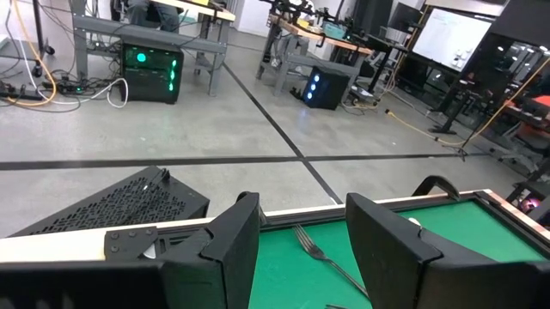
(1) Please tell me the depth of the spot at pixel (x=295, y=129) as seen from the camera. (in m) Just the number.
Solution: 2.851
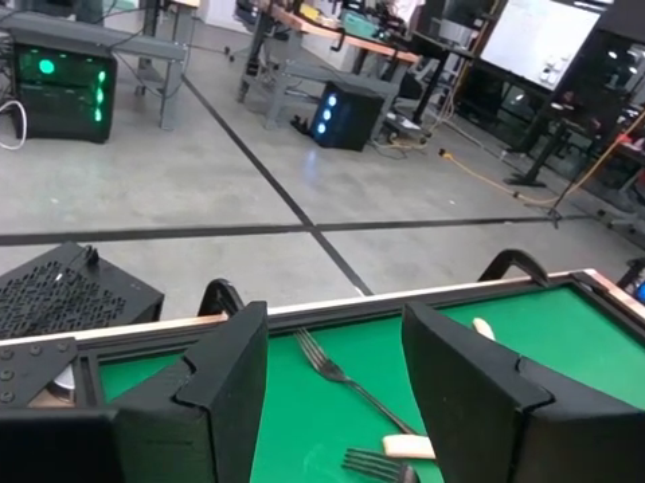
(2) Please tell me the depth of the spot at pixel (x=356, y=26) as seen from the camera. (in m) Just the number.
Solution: 3.100
